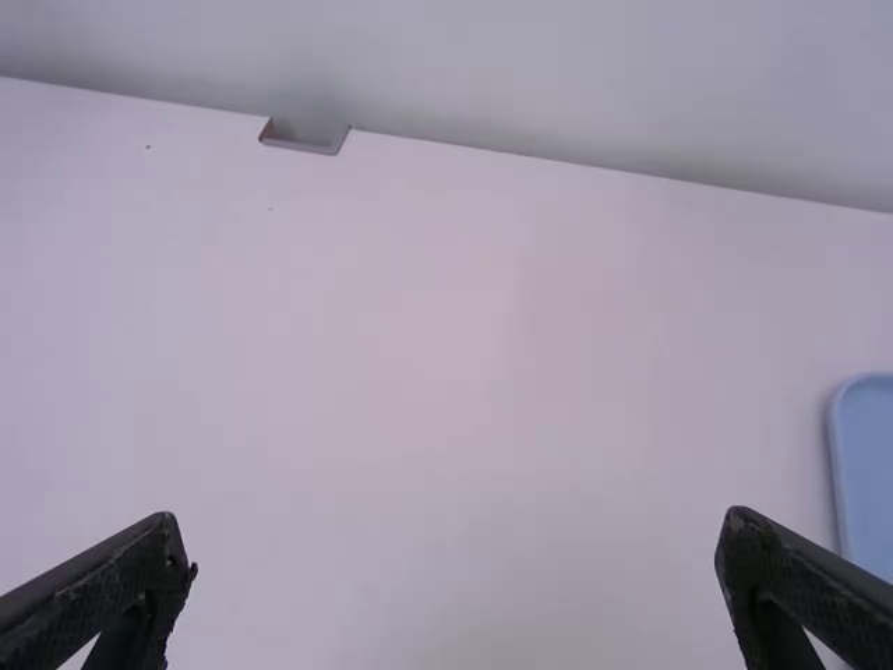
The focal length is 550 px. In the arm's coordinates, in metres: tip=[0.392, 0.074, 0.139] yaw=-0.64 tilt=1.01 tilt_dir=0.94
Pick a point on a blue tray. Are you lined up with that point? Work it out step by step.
Blue tray: pixel (860, 415)
Where the gripper would land if lowered vertically: (455, 628)
Error right in the image ≈ 0.217 m
Error up in the image ≈ 0.100 m
Image right, in the arm's axes = (cos(yaw), sin(yaw)) = (cos(-0.64), sin(-0.64)) = (0.802, -0.597)
Image up, in the arm's axes = (-sin(yaw), cos(yaw)) = (0.597, 0.802)
Move = error right · image right + error up · image up = 0.217 · (0.802, -0.597) + 0.100 · (0.597, 0.802) = (0.234, -0.049) m
Target = tip + move = (0.392, 0.074) + (0.234, -0.049) = (0.626, 0.025) m
Length of the move = √(0.234² + (-0.049)²) = 0.239 m
Lined up (within 0.02 m)? 0.239 ≥ 0.02, so no
